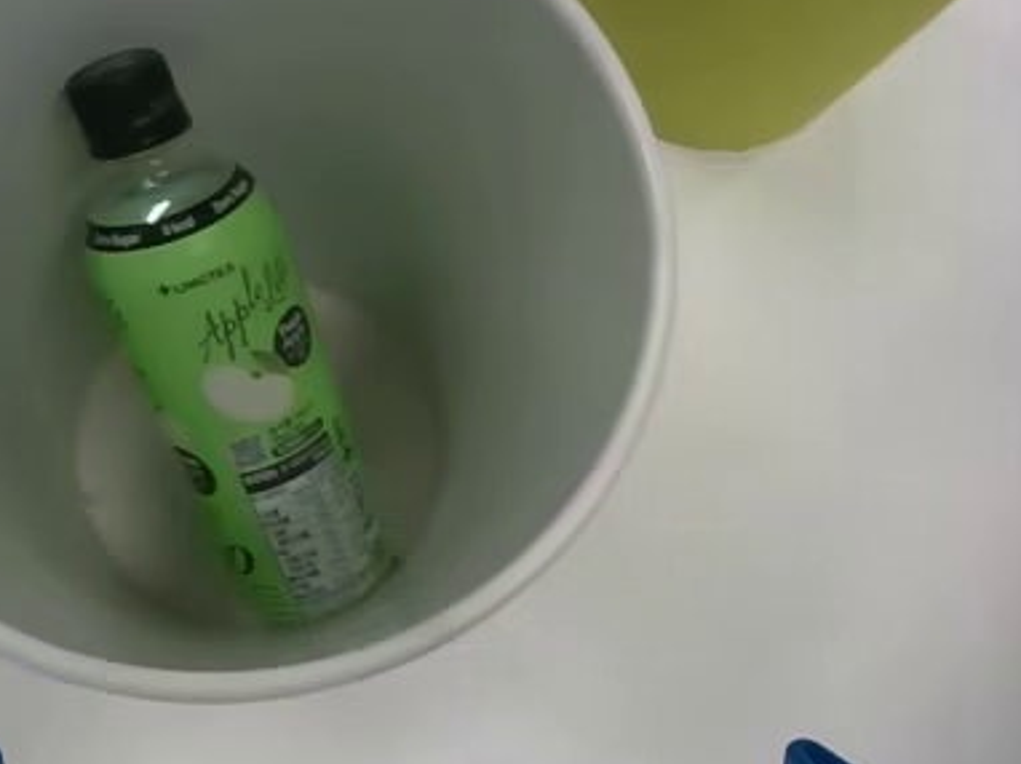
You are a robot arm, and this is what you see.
Does the bottle stretch wider than 10 centimetres? (yes/no)
No.
Does the black cap stretch wider than 7 centimetres? (yes/no)
No.
Sanity check: how long is the bottle really (cm)? A rough figure will do. Don't use digits.
Twenty-one centimetres.
Report the point-to-point distance between the bottle located at 207,295 and the black cap located at 132,100. Report lengths in cm. A rough figure will do. Don't use digits.
Six centimetres.
